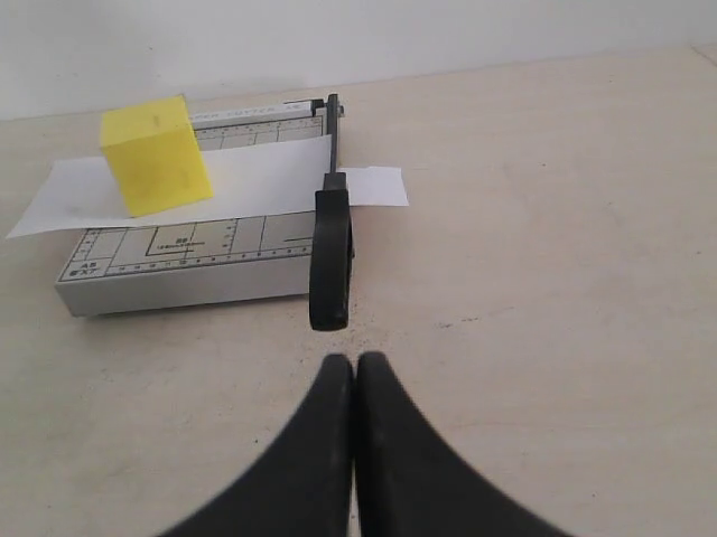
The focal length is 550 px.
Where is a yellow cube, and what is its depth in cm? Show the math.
Pixel: (150, 148)
Edge pixels: (137, 105), (169, 209)
Apparent size = sqrt((169 - 137)^2 + (209 - 105)^2) = 109 px
Actual size: about 8.1 cm
Depth = focal length * actual size / apparent size = 550 * 8.1 / 109 = 40.9 cm
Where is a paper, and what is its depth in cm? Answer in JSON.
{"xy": [262, 179], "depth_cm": 43.5}
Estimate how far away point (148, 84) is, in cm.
65.1
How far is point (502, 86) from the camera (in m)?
0.603
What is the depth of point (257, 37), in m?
0.615
